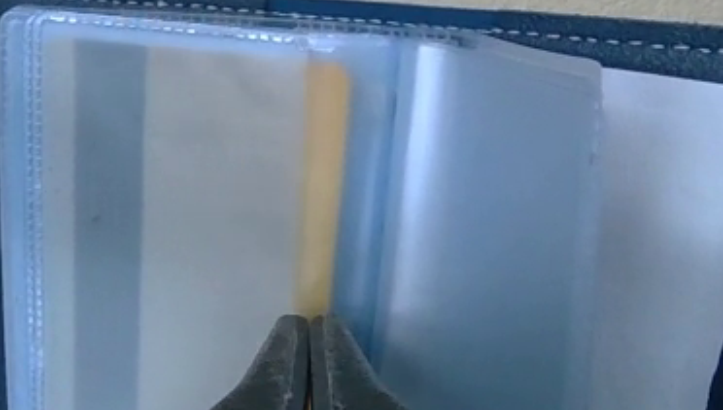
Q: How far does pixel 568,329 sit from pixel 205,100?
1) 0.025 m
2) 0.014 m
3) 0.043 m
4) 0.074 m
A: 4
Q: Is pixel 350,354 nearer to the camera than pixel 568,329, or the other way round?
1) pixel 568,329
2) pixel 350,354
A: 2
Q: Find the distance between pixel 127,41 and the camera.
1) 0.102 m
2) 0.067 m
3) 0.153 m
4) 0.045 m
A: 3
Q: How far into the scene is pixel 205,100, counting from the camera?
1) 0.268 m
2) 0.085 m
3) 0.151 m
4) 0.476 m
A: 3
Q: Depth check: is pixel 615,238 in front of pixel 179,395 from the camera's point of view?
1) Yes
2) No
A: 1
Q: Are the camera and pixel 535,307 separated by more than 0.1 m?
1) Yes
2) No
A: 1
